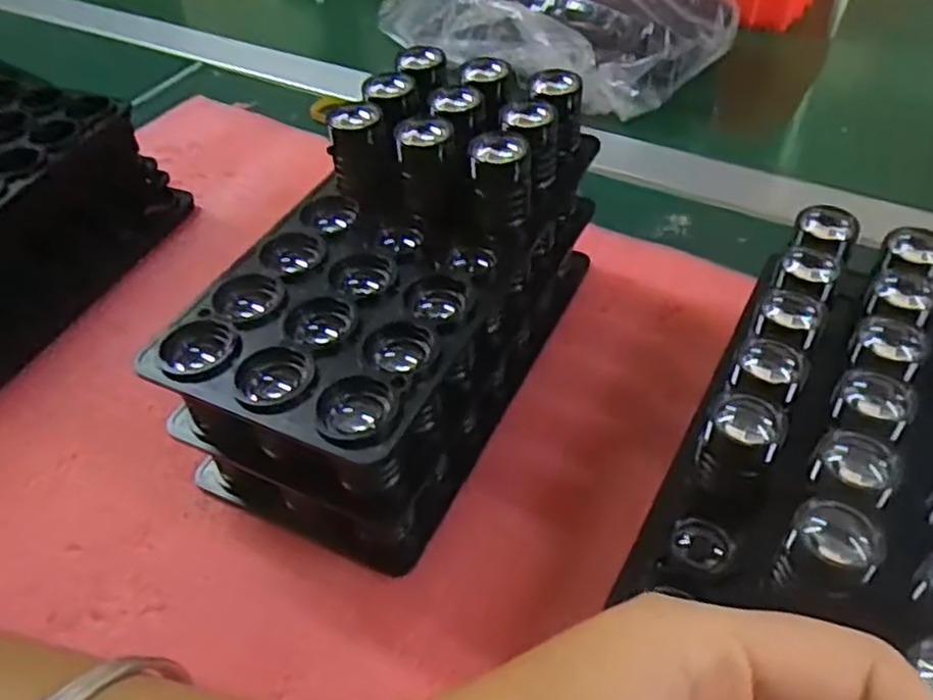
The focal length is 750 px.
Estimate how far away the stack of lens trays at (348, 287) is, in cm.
30.0
